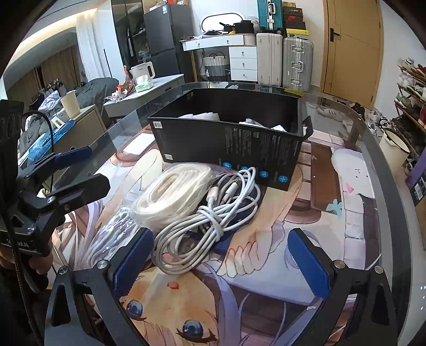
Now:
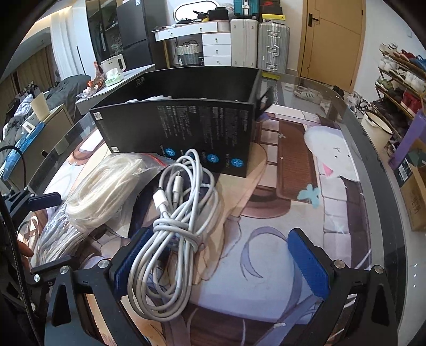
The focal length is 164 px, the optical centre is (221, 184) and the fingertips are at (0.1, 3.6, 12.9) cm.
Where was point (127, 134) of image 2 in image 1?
[186, 145]
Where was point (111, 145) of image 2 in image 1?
[165, 153]
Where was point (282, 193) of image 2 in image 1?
[314, 205]
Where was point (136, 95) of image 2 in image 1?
[189, 109]
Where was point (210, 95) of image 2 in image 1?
[254, 117]
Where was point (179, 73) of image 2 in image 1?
[225, 93]
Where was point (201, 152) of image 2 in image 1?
[256, 169]
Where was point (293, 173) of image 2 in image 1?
[323, 190]
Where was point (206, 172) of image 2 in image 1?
[255, 184]
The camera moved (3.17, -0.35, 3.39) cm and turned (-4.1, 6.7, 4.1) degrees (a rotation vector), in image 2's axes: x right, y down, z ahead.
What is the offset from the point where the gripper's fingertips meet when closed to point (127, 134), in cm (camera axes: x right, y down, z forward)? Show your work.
Match in image 1: (186, 145)
Lens distortion: too large to triangulate
Depth: about 14.4 cm
Right of the camera: about -9.8 cm
Down from the camera: about -5.2 cm
From the fingertips = (right, down, depth) - fingertips = (-9.8, -5.2, 14.4) - (0.1, 3.6, 12.9) = (-9.9, -8.8, 1.5) cm
Is that point where the fingertips would close? no
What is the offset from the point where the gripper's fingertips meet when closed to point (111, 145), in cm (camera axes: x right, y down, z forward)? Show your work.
Match in image 1: (165, 153)
Lens distortion: too large to triangulate
Depth: about 16.7 cm
Right of the camera: about -13.6 cm
Down from the camera: about -4.8 cm
From the fingertips = (right, down, depth) - fingertips = (-13.6, -4.8, 16.7) - (0.1, 3.6, 12.9) = (-13.7, -8.4, 3.8) cm
Is that point where the fingertips would close? no
